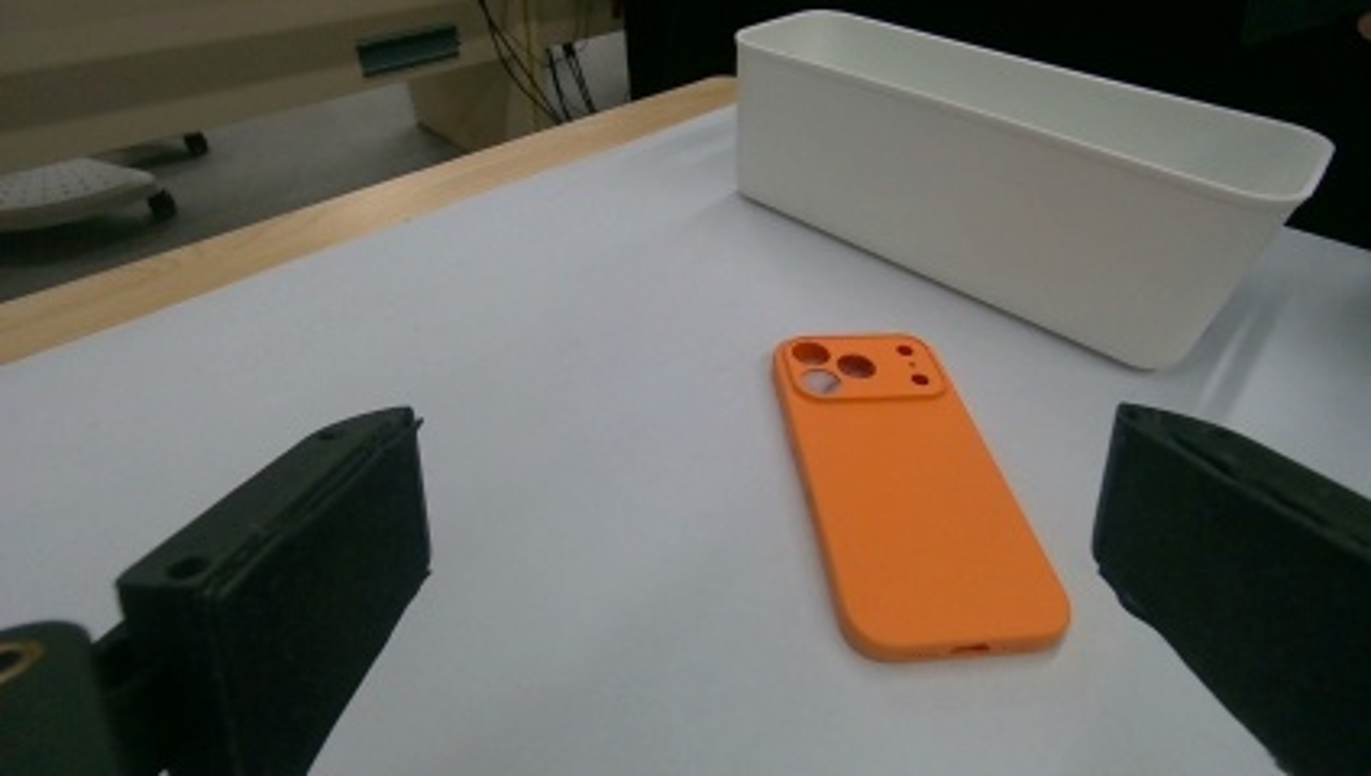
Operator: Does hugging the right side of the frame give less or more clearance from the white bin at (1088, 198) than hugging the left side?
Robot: less
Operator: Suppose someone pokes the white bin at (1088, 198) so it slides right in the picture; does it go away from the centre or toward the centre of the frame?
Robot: away from the centre
